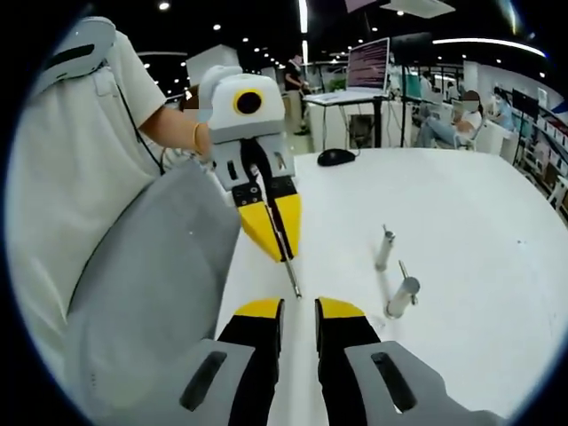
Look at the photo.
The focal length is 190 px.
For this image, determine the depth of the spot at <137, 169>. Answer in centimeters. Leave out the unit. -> 19.6
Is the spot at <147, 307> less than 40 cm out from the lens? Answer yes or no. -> Yes
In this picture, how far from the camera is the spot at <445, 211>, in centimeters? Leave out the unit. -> 28.8
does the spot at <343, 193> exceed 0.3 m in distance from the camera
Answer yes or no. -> Yes
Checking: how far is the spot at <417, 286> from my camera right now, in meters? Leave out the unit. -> 0.138
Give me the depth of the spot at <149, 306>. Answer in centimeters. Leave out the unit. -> 17.0
